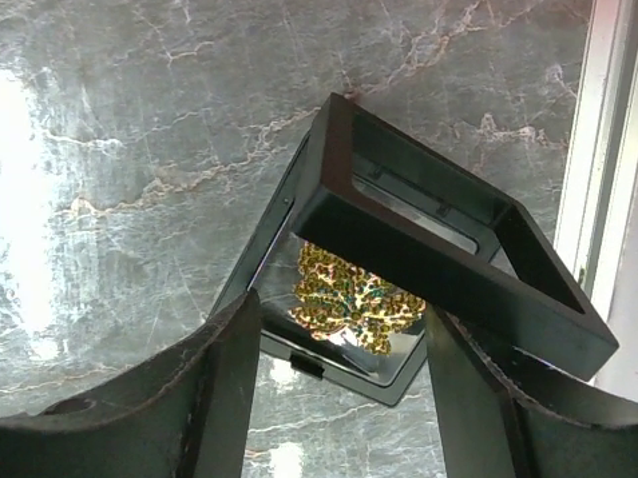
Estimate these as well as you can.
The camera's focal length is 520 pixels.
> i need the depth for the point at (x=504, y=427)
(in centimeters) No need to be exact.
about 8 cm
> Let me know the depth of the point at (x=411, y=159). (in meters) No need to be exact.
about 0.15 m
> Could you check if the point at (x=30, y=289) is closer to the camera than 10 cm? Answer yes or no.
no
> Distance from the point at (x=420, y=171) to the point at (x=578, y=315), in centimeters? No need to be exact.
about 6 cm
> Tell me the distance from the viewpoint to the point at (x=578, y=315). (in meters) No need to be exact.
about 0.11 m
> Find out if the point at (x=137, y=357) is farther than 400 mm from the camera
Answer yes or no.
no
